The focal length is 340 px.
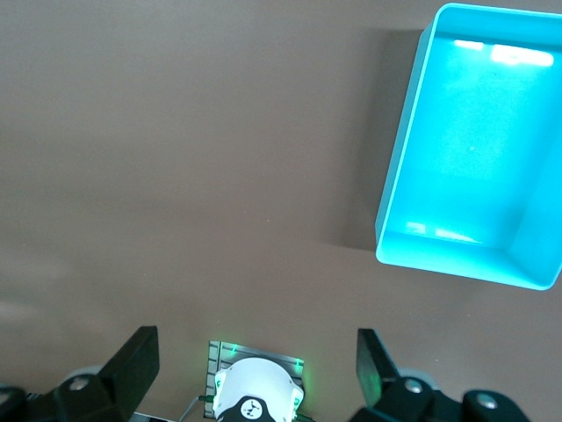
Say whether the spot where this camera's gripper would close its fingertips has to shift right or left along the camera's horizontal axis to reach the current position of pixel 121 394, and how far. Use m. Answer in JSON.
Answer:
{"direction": "left", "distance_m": 0.045}

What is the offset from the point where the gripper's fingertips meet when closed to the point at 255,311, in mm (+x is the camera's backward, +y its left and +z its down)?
(-495, 42, 132)

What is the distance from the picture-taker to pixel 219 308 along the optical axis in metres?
0.666

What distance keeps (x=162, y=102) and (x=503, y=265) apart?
58.3 centimetres

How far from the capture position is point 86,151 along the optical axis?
1.928ft

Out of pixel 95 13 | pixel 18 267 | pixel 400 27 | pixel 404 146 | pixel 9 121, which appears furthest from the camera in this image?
pixel 18 267

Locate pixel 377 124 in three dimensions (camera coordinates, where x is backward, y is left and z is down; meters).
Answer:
(-0.511, -0.142, -0.133)

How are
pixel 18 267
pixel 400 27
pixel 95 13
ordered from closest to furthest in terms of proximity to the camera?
pixel 400 27
pixel 95 13
pixel 18 267

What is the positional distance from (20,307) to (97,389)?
32.57 inches

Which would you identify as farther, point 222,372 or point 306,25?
point 222,372

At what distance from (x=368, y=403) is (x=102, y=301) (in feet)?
2.334

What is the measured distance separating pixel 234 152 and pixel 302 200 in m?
0.138

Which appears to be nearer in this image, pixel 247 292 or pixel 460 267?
pixel 460 267

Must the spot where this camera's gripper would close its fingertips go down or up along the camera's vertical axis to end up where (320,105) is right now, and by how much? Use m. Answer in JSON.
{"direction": "up", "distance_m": 0.220}

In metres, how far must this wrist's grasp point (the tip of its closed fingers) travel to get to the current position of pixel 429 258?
0.398

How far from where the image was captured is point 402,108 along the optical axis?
499 mm

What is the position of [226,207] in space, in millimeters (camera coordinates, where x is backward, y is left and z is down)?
(-590, 97, -8)

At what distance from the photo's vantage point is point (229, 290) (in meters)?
0.649

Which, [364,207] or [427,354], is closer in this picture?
[364,207]

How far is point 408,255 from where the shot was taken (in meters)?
0.495

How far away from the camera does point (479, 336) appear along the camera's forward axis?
2.013 ft

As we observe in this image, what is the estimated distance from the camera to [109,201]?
2.022ft

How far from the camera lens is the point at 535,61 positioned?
45.7 cm

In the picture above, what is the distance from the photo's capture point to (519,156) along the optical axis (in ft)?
1.640

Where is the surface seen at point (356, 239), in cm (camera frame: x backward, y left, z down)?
(-58.0, -12.4, 4.6)

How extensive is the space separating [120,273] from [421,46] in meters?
0.646

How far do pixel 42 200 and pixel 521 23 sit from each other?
79.0 cm
